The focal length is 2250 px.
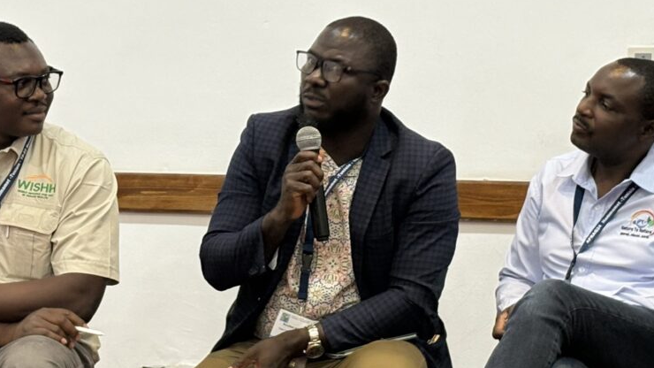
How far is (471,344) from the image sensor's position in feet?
25.5

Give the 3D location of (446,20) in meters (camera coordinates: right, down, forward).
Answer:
(0.40, -0.55, 7.56)

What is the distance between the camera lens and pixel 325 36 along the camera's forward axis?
20.2 feet

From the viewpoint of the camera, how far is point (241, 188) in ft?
20.7

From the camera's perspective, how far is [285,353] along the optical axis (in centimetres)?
578

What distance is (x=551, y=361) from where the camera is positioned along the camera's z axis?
17.7 feet

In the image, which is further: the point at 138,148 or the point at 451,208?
the point at 138,148

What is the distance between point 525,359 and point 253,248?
920 mm

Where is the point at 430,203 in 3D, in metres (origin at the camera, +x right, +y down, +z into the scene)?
(0.28, 0.05, 6.16)

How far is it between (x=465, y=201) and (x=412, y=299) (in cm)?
161

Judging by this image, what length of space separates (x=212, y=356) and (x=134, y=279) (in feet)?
6.60

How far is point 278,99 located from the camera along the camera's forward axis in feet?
25.7

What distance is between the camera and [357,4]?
25.2 feet

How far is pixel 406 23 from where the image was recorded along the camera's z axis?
7610mm

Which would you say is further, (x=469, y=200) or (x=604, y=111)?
(x=469, y=200)

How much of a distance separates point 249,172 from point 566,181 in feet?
2.98

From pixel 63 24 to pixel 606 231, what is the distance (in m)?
2.63

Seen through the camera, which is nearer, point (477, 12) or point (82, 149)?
point (82, 149)

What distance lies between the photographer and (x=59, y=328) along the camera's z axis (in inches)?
230

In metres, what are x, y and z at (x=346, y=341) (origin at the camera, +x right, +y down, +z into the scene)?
(0.05, 0.41, 5.92)

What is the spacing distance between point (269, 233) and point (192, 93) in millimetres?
2130
